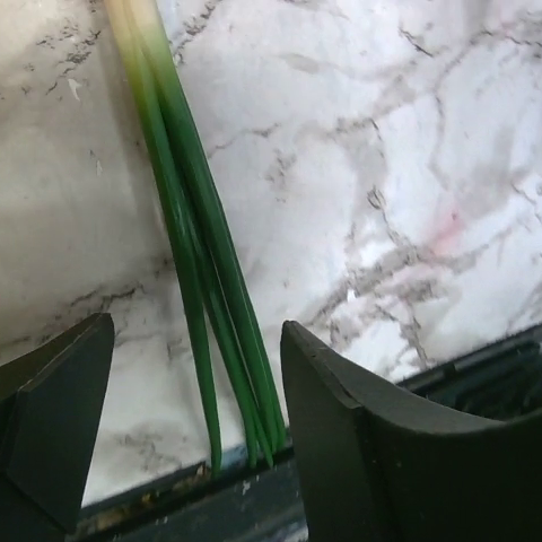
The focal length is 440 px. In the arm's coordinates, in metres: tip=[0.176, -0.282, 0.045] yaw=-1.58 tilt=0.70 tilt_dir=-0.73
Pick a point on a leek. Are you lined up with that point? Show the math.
Leek: pixel (212, 285)
Going straight down, the gripper lands at: (154, 296)
Offset right in the image ≈ 0.020 m
Offset up in the image ≈ 0.005 m
Image right, in the arm's axes = (cos(yaw), sin(yaw)) = (cos(-1.58), sin(-1.58)) = (-0.009, -1.000)
Image up, in the arm's axes = (-sin(yaw), cos(yaw)) = (1.000, -0.009)
Move = offset right × image right + offset up × image up = 0.020 × (-0.009, -1.000) + 0.005 × (1.000, -0.009) = (0.005, -0.020) m
New position = tip + move = (0.176, -0.282) + (0.005, -0.020) = (0.181, -0.302) m
Distance to move = √(0.005² + (-0.020)²) = 0.021 m
Lined up (within 0.02 m)? 0.021 ≥ 0.02, so no
